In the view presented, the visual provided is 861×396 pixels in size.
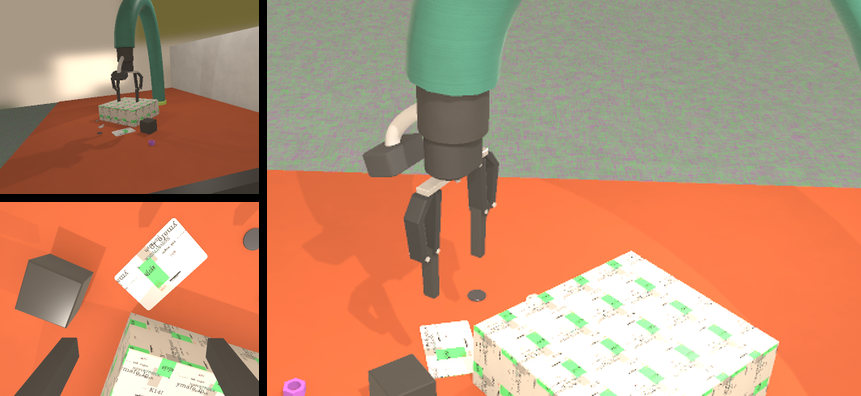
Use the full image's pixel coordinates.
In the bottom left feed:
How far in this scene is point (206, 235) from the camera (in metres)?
0.204

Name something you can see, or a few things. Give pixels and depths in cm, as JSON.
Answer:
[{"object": "card", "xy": [161, 265], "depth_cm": 21.4}, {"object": "cube", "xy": [53, 289], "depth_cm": 17.8}, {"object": "coin", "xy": [254, 239], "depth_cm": 20.2}]

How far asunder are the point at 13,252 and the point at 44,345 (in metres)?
0.108

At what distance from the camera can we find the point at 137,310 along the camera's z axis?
0.760ft

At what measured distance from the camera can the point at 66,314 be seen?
185 mm

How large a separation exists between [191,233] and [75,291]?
125mm

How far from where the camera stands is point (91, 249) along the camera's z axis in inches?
8.34

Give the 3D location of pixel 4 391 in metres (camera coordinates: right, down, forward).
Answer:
(-0.159, 0.119, 0.273)

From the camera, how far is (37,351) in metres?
0.252

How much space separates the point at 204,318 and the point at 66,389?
0.639ft

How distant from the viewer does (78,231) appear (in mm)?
207

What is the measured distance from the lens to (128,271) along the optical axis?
217mm

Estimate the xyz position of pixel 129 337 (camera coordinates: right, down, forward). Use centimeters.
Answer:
(0.0, 3.3, 17.9)

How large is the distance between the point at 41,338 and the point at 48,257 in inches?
3.97

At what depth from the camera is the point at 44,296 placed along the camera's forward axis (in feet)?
0.590
